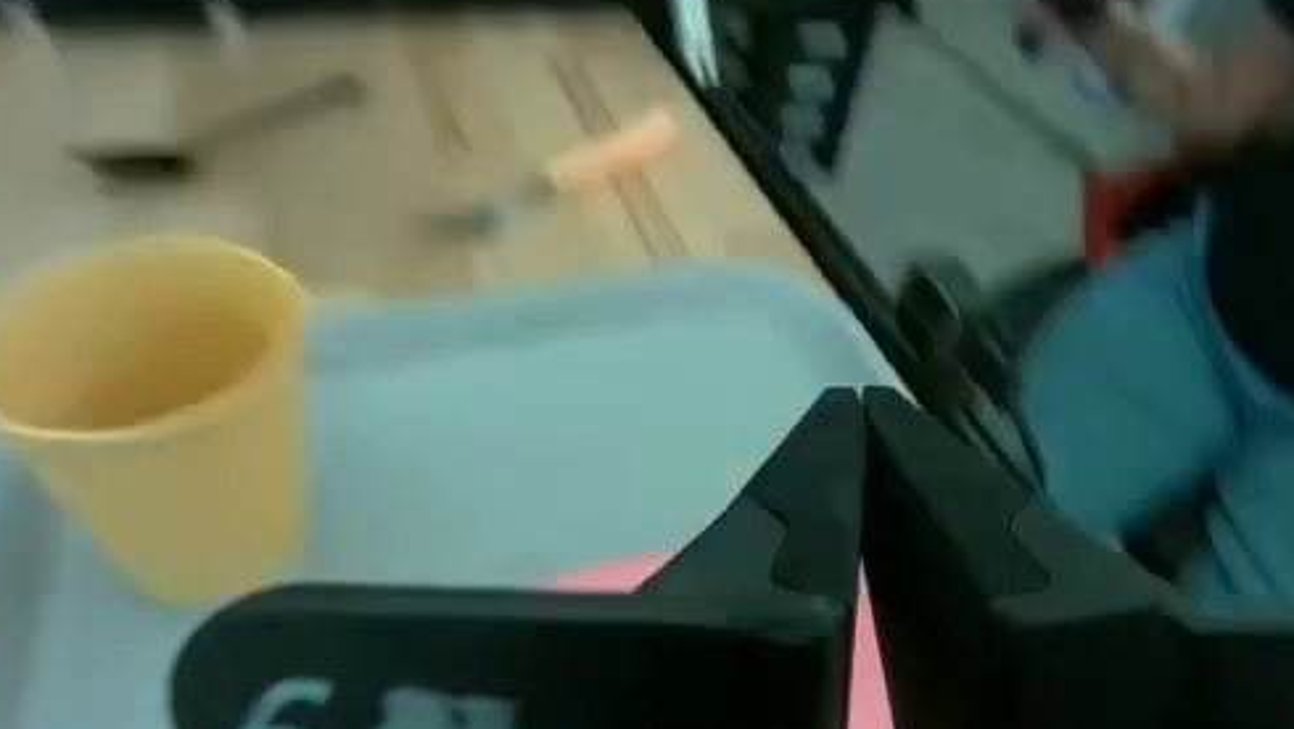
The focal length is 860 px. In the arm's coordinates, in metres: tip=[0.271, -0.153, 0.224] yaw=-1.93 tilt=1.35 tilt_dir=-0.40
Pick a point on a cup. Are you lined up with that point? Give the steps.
Cup: pixel (130, 355)
Spot straight below the gripper: below the picture
Offset right in the picture ≈ -0.195 m
Offset up in the picture ≈ 0.129 m
Picture right, in the arm's axes = (cos(yaw), sin(yaw)) = (cos(-1.93), sin(-1.93)) = (-0.352, -0.936)
Picture up, in the arm's axes = (-sin(yaw), cos(yaw)) = (0.936, -0.352)
Move = offset right × picture right + offset up × picture up = -0.195 × (-0.352, -0.936) + 0.129 × (0.936, -0.352) = (0.189, 0.137) m
Target = tip + move = (0.271, -0.153) + (0.189, 0.137) = (0.460, -0.016) m
Distance to move = √(0.189² + 0.137²) = 0.233 m
Lined up (within 0.02 m)? 0.233 ≥ 0.02, so no
